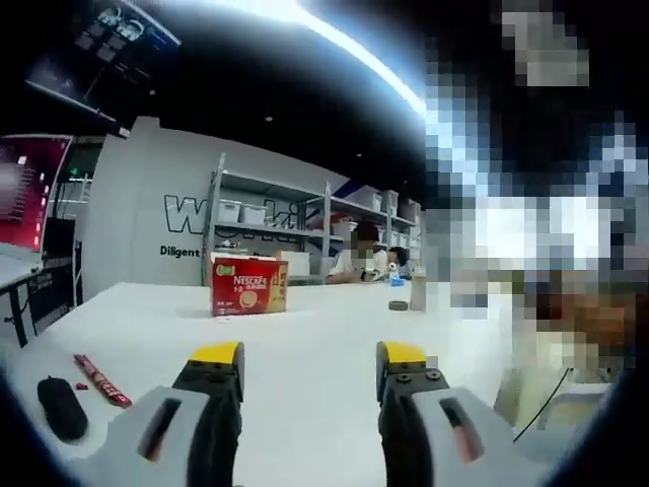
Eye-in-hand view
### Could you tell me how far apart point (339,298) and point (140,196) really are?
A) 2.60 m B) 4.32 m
A)

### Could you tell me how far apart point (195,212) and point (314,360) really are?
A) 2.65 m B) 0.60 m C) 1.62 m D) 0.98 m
A)

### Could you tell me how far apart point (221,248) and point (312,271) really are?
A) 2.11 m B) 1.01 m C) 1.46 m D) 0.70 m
C)

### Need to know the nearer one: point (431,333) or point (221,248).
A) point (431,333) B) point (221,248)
A)

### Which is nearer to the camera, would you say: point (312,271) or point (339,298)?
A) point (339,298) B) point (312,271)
A)

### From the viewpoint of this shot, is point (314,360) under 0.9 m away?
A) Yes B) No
A)

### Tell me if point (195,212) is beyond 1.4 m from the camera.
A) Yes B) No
A)

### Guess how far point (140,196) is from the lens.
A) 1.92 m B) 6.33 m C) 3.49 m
A)

